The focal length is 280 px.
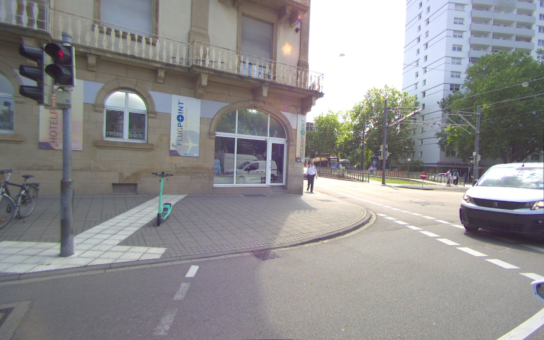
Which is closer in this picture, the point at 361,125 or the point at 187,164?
the point at 187,164

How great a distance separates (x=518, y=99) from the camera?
4185 cm

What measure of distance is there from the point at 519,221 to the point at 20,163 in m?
13.4

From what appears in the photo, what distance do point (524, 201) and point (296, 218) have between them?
17.1 feet

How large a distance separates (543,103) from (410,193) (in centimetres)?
3735

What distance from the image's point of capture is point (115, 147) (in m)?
9.64

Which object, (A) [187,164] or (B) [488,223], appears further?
(A) [187,164]

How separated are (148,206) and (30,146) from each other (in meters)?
4.23

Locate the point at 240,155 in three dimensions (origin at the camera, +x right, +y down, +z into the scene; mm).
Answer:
(-1919, -891, 15741)

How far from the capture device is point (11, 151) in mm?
8278

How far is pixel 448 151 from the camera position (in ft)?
202

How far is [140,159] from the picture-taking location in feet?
33.0

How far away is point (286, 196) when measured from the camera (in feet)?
38.3

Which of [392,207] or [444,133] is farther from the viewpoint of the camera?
[444,133]

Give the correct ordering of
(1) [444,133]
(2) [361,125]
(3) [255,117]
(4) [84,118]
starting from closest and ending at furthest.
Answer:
(4) [84,118] < (3) [255,117] < (1) [444,133] < (2) [361,125]

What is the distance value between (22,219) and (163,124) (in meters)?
5.38

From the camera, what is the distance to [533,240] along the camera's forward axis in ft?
20.2

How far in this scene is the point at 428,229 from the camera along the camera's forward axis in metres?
7.01

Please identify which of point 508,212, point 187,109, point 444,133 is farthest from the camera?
point 444,133

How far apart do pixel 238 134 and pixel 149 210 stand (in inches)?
226

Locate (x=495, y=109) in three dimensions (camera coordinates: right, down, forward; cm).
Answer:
(3385, -922, 4258)

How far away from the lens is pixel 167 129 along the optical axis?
10467 millimetres

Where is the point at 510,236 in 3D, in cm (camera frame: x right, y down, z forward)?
(545, 142, 644)
